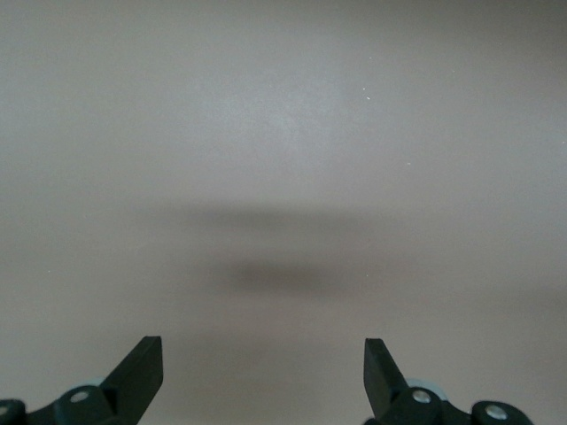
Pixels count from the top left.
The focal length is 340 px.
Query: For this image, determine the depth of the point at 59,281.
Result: 47.1 cm
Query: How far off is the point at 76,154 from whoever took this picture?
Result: 44.5 cm
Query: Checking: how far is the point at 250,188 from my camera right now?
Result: 45.4 cm
